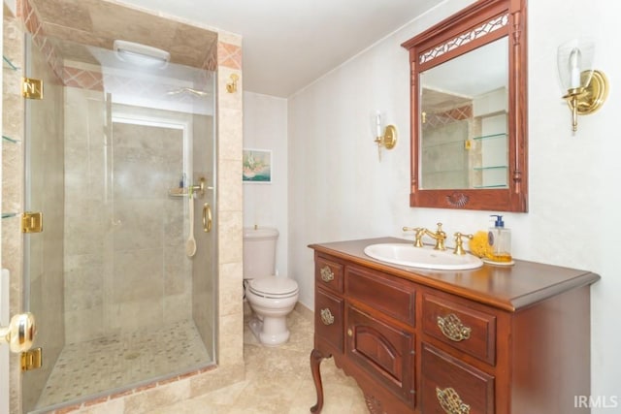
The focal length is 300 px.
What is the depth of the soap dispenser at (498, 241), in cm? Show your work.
Edges: (498, 214), (500, 262)
True size ≈ 20.1 cm
Size in the image = √((500 − 498)² + (262 − 214)²) = 48 px
Depth = focal length × true size / size in the image = 300 × 20.1 / 48 = 125.6 cm
